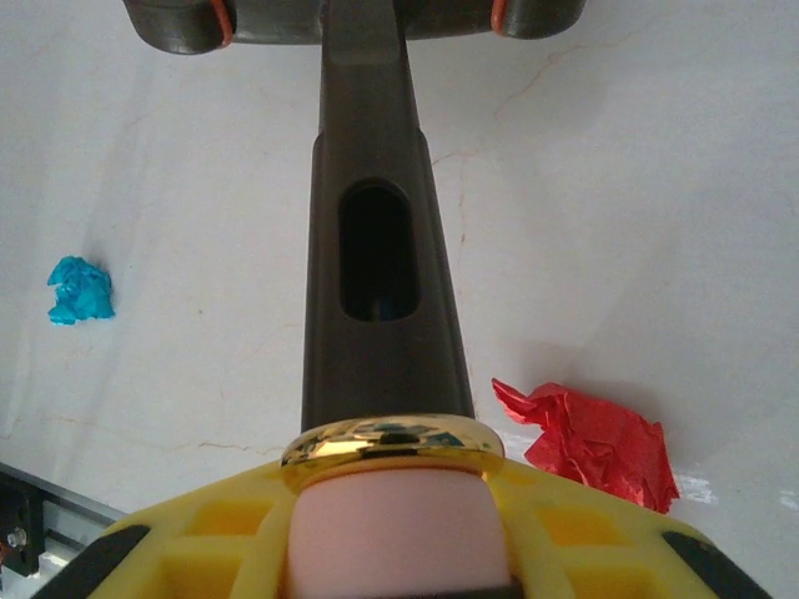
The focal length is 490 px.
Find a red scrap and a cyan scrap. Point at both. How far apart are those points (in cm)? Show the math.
Red scrap: pixel (593, 443), depth: about 17.1 cm
Cyan scrap: pixel (79, 290), depth: about 29.6 cm
Gap in the image plane: about 26.8 cm
Depth gap = 29.6 - 17.1 = 12.5 cm
Distance = sqrt(gap in the image plane^2 + depth gap^2) = sqrt(26.8^2 + 12.5^2) = 29.6 cm
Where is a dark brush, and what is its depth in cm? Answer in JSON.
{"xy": [375, 250], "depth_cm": 8.0}
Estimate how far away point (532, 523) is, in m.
0.065
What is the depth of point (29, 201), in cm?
33.0
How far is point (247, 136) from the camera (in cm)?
24.8
